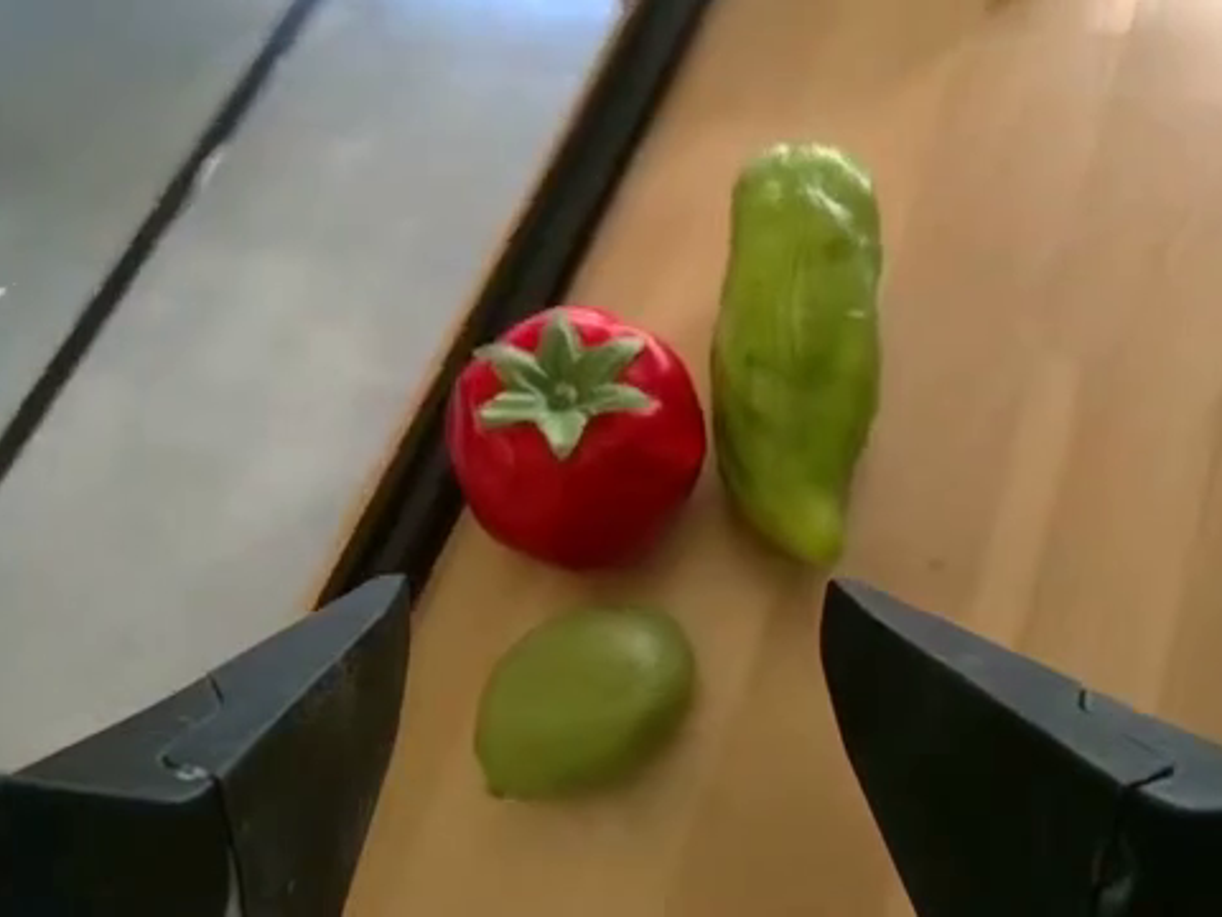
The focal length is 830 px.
[request] Tell me how wide the red tomato is.
[reply] Maybe 6.5 centimeters.
[request] 2 centimeters wide hole, the green lime pass or not
[reply] nope
[request] Judging by the image, how wide do you think the green pod near <800, 334> is?
[reply] Maybe 4.3 centimeters.
[request] what depth is the green pod near <800, 334> at
[reply] That's 21.0 centimeters.
[request] How far off is the green lime from whoever took this picture?
[reply] Close to 19.1 centimeters.
